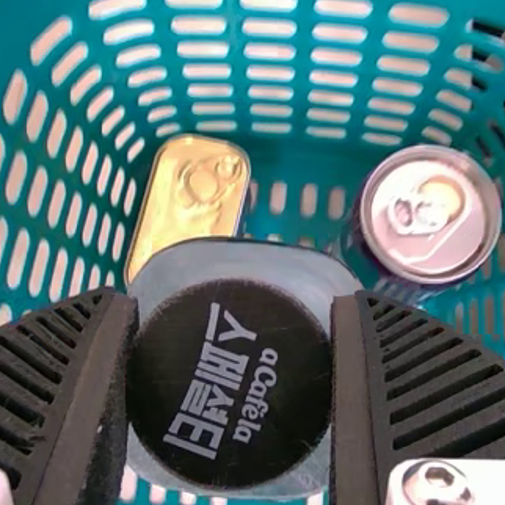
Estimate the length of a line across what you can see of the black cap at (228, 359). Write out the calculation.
Physical span ~ 3.7 cm
Endpoints: (228, 279), (228, 486)
Apparent span = 486 - 279 = 207 px
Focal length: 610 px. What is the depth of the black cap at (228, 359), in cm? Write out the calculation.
Depth = focal length * physical span / apparent span = 610 * 3.7 / 207 = 10.9 cm
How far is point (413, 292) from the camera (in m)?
0.249
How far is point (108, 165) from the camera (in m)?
0.342
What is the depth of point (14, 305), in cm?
26.3
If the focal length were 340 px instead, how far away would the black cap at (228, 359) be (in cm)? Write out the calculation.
Depth = focal length * physical span / apparent span = 340 * 3.7 / 207 = 6.1 cm
